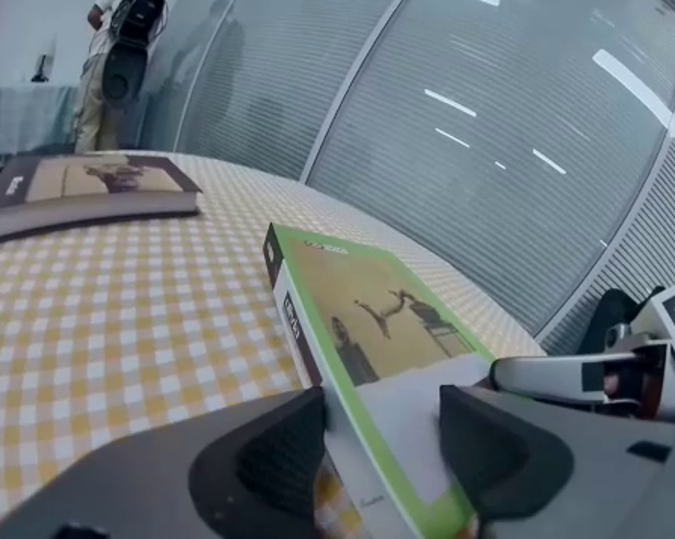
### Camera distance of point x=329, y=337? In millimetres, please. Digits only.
134

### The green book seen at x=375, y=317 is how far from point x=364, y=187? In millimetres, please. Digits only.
720

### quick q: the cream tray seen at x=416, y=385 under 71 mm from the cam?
no cream tray visible

